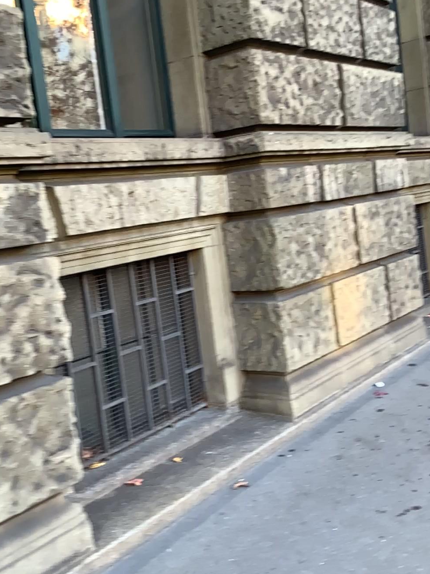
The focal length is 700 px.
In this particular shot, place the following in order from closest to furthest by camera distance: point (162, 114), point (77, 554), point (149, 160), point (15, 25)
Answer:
point (15, 25) < point (77, 554) < point (149, 160) < point (162, 114)

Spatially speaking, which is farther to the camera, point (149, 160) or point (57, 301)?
point (149, 160)

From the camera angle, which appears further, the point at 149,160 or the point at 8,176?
the point at 149,160

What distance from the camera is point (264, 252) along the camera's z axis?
432 cm

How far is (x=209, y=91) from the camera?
4238 mm

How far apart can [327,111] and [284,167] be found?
65 cm

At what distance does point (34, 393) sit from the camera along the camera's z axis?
279 cm

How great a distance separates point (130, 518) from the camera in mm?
3262

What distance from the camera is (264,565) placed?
291cm

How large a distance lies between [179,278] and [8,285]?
5.46 feet

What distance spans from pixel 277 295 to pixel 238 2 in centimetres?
181

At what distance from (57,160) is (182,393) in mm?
1827

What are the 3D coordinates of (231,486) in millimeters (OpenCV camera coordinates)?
(85, 1009, 3607)

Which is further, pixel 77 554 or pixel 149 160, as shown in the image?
pixel 149 160

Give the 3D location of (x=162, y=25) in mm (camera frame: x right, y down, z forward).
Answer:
(-328, -1645, 4298)

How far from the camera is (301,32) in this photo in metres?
4.55

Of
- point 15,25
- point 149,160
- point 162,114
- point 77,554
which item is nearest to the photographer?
point 15,25

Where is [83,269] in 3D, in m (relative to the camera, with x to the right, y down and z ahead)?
(-0.66, -0.09, 3.49)

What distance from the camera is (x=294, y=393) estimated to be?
14.6 ft

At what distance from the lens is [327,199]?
4716 millimetres

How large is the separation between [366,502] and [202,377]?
1.40 metres

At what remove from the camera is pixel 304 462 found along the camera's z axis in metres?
3.83

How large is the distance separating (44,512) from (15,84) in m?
1.72
